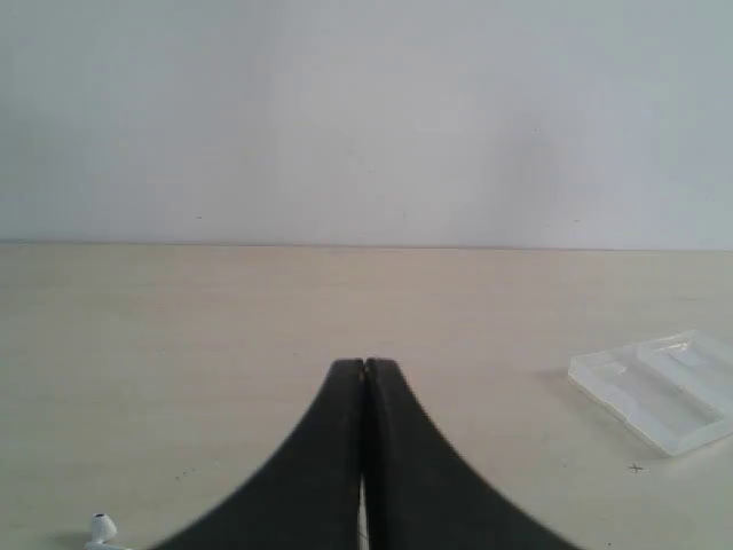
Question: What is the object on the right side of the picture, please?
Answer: A shallow translucent plastic tray

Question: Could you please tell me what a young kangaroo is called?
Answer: A joey

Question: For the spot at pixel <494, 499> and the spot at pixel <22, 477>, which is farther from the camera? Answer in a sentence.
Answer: I think the spot at pixel <22, 477>.

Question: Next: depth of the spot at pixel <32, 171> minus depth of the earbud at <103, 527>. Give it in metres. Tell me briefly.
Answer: 0.287 m farther.

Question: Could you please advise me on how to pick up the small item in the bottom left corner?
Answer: Please pinch it gently and close the grip slowly, as it is small and could slip or be damaged.

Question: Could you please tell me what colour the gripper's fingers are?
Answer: The gripper's fingers are black.

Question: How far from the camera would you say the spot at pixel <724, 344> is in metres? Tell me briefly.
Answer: Estimated at 0.585 m.

